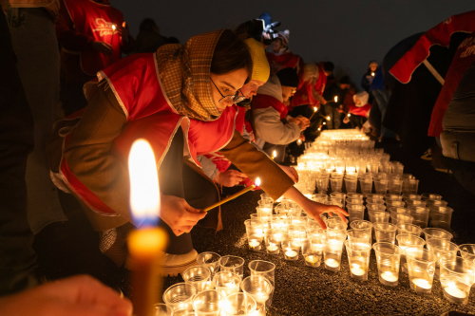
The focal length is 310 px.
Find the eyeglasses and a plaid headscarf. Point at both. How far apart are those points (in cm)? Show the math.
Eyeglasses: pixel (230, 97), depth ≈ 104.9 cm
Plaid headscarf: pixel (189, 75), depth ≈ 101.8 cm
Difference in the image plane ≈ 14.7 cm
Depth difference = 104.9 − 101.8 = 3.1 cm
Straight-line distance = √(difference in the image plane² + depth difference²) = √(14.7² + 3.1²) = 15.0 cm
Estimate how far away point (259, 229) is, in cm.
133.0
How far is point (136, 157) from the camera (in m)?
0.98
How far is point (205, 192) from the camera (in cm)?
135.4
